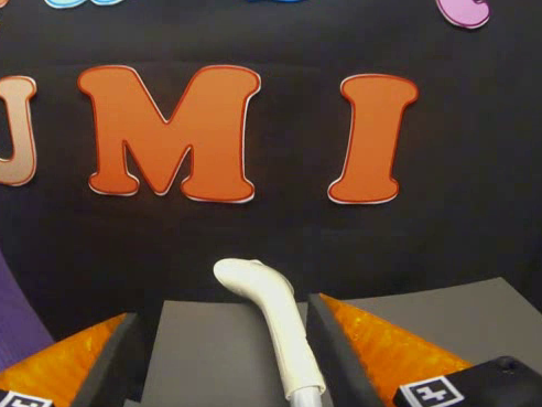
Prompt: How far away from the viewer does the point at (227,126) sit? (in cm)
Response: Roughly 69.5 cm from the viewpoint.

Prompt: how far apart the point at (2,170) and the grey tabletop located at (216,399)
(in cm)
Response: Around 79.1 cm, point to point.

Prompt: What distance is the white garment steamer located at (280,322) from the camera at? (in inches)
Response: The camera is 13.8 in from the white garment steamer located at (280,322).

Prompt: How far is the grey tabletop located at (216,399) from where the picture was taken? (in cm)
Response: Approximately 29.8 cm.

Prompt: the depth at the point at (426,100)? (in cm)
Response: Roughly 71.0 cm.

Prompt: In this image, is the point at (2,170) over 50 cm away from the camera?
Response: Yes

